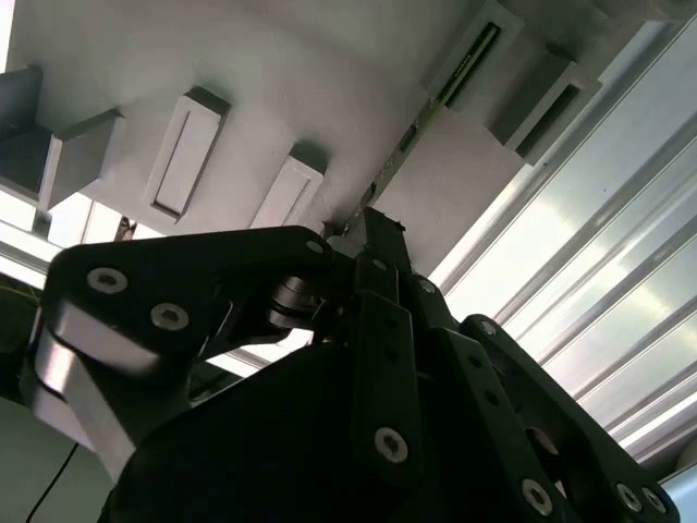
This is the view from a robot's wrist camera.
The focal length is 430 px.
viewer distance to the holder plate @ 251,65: 171 millimeters
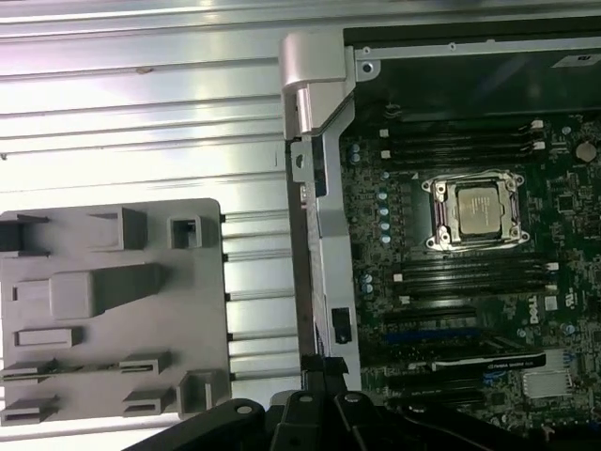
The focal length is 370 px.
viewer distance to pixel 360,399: 115 millimeters
